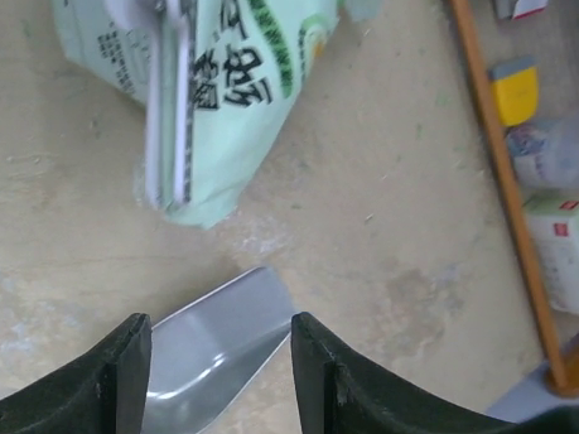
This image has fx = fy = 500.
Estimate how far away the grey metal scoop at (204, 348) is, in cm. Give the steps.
Actual span: about 7.2 cm
Endpoints: (171, 315), (243, 388)
Span in pixels = sqrt((243 - 171)^2 + (388 - 315)^2) = 103 px
Depth = focal length * actual span / span in pixels = 500 * 7.2 / 103 = 35.0 cm
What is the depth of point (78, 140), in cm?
31.4
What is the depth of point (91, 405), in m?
0.084
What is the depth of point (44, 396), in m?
0.085
